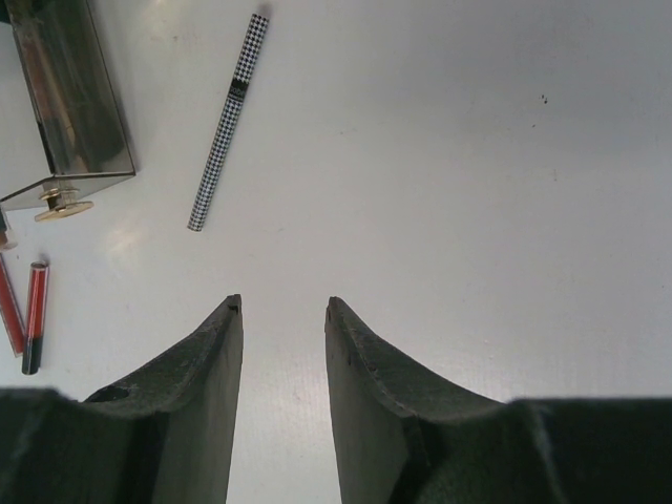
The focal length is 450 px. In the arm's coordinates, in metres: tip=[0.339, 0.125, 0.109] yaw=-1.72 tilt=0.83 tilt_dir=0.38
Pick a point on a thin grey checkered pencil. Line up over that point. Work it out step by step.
Thin grey checkered pencil: at (257, 25)
Going straight down, the gripper lands at: (378, 249)
Offset right in the image ~ -0.071 m
Offset up in the image ~ 0.118 m
Image right, in the arm's axes = (cos(yaw), sin(yaw)) = (cos(-1.72), sin(-1.72)) = (-0.149, -0.989)
Image up, in the arm's axes = (-sin(yaw), cos(yaw)) = (0.989, -0.149)
Move = offset right * image right + offset up * image up = -0.071 * (-0.149, -0.989) + 0.118 * (0.989, -0.149) = (0.127, 0.053) m
Goal = tip + move = (0.339, 0.125) + (0.127, 0.053) = (0.466, 0.178) m
Distance to move = sqrt(0.127**2 + 0.053**2) = 0.138 m
Lined up already (within 0.02 m)? 0.138 >= 0.02, so no
